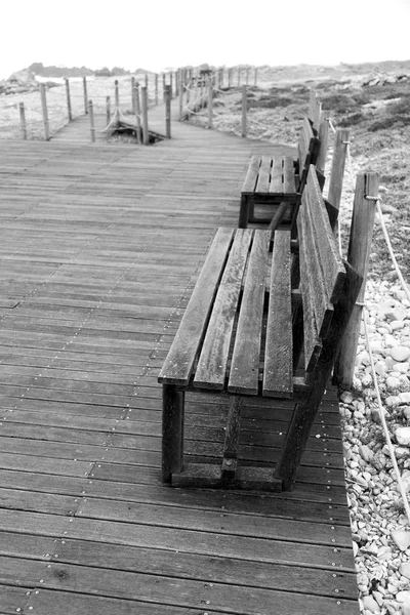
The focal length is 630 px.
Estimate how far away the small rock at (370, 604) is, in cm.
242.6
